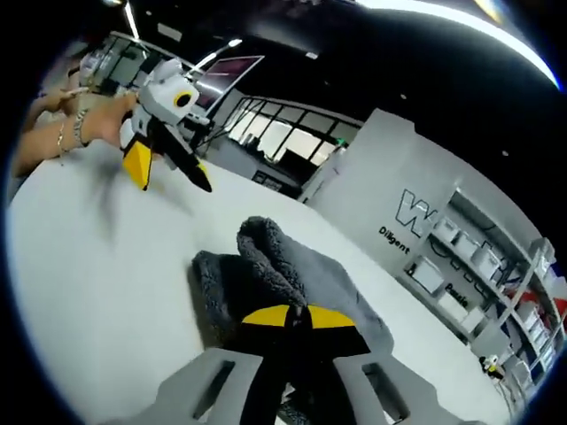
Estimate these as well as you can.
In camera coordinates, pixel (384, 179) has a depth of 2.43 meters.
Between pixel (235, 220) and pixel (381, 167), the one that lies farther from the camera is pixel (381, 167).
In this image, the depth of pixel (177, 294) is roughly 0.13 meters.
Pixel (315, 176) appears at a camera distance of 2.54 meters.
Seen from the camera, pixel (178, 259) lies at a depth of 0.17 meters.
